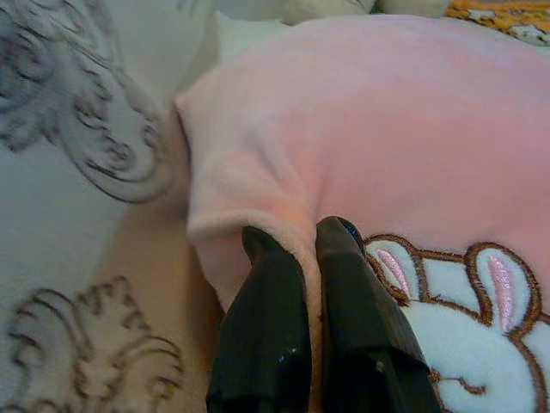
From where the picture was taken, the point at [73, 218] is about 14.7 centimetres away.
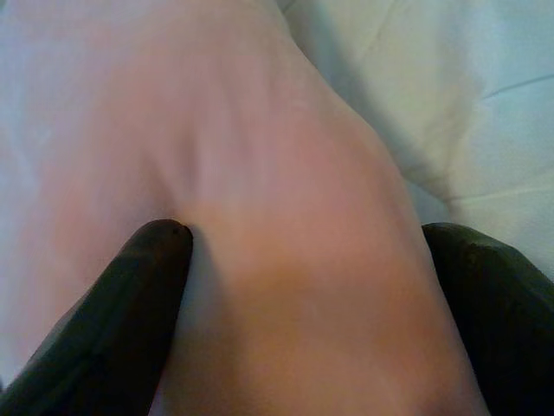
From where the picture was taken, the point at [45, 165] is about 11.5 centimetres away.
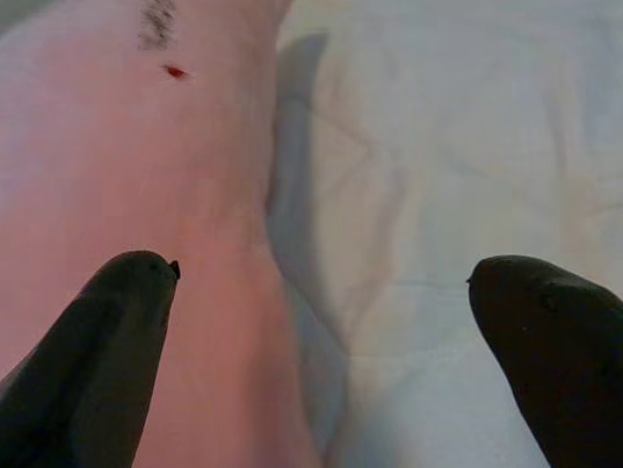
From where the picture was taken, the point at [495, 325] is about 9.8 centimetres away.
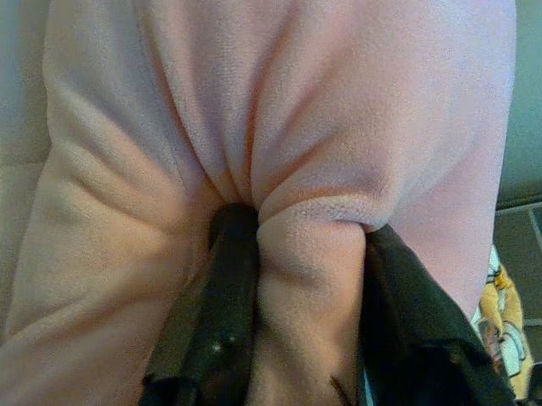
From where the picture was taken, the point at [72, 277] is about 9.0 centimetres away.
